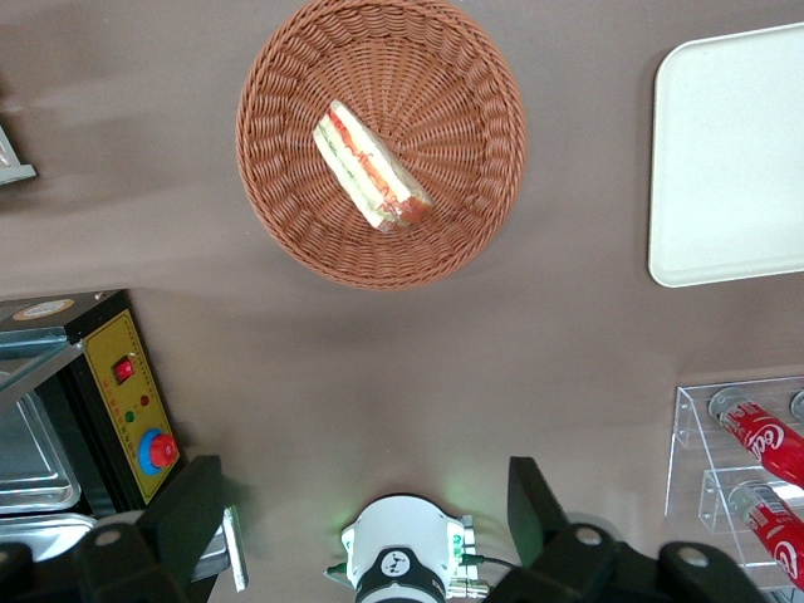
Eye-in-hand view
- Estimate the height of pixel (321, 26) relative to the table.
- around 0.042m
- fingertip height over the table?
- around 0.437m
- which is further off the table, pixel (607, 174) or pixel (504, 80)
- pixel (504, 80)
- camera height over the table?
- around 0.568m
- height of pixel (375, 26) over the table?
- around 0.026m
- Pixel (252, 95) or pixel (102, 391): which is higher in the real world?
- pixel (102, 391)
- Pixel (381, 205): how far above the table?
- around 0.126m
